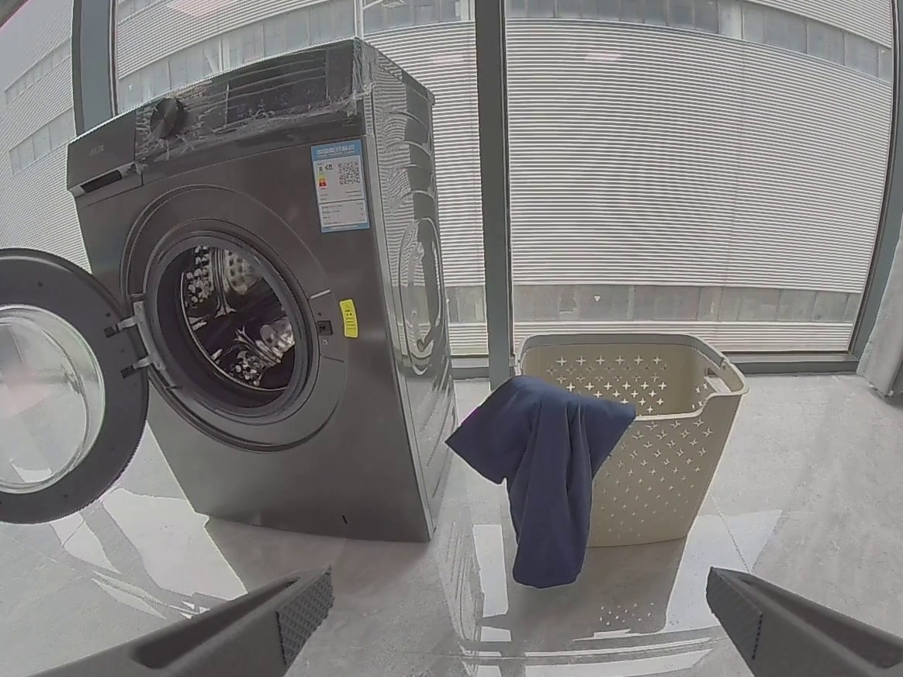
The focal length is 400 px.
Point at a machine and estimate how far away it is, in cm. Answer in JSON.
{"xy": [257, 215], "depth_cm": 47.0}
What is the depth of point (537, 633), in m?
0.584
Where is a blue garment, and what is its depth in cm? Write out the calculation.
Location: (536, 434)
Endpoints: (455, 451), (590, 499)
Apparent size = sqrt((590 - 455)^2 + (499 - 451)^2) = 143 px
True size: about 21.9 cm
Depth = focal length * true size / apparent size = 400 * 21.9 / 143 = 61.3 cm
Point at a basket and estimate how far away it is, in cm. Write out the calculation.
Location: (681, 385)
Endpoints: (632, 334), (636, 544)
Apparent size = sqrt((636 - 632)^2 + (544 - 334)^2) = 210 px
True size: about 41.3 cm
Depth = focal length * true size / apparent size = 400 * 41.3 / 210 = 78.7 cm
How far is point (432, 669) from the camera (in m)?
0.529
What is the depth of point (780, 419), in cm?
109.1
